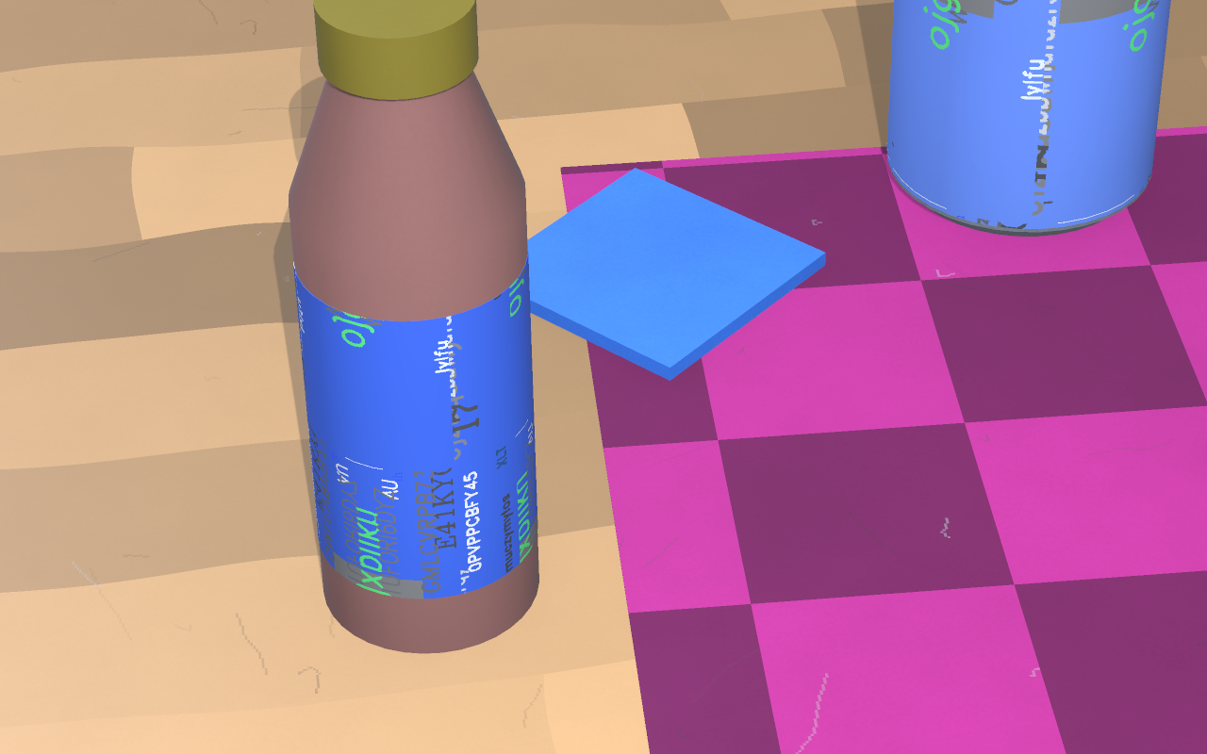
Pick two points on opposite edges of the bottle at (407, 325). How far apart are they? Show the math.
Physical span ≈ 4.5 cm
Edge pixels: (298, 330), (530, 320)
Apparent span = √((530 − 298)² + (330 − 320)²) = 232 px
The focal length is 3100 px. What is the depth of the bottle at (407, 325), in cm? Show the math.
Depth = focal length × physical span ÷ apparent span = 3100 × 4.5 ÷ 232 = 60.1 cm
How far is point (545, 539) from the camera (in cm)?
66.7
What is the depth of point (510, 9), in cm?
84.7
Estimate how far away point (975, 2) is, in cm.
71.7
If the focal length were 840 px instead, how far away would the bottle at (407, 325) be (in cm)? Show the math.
Depth = focal length × physical span ÷ apparent span = 840 × 4.5 ÷ 232 = 16.3 cm
